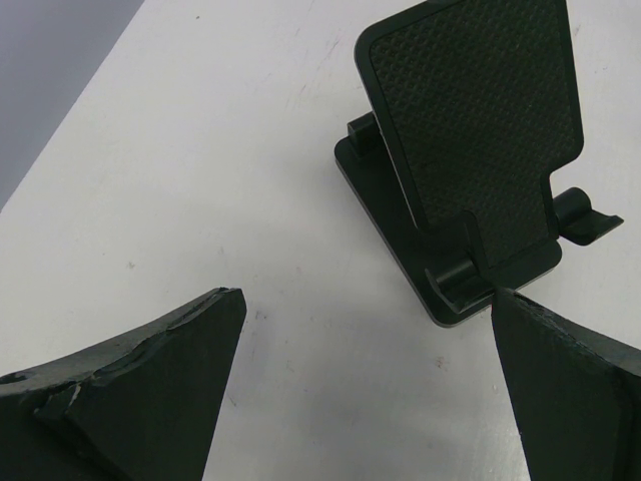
Query: Report the depth value at the point at <213, 114>. Give it in cm.
Result: ~27.5 cm
Query: The point at <22, 120> is how far from the camera? Give it in cm.
Result: ~30.5 cm
Query: Q: distance between the point at <569, 49> and the point at <22, 120>? Give it in cm.
Result: ~32.4 cm
Query: Find the depth of the point at <599, 58>. Give it in cm.
Result: ~24.9 cm
Query: What is the direct line distance between the point at <580, 36> and the point at <205, 394>? Give it in cm.
Result: ~29.2 cm
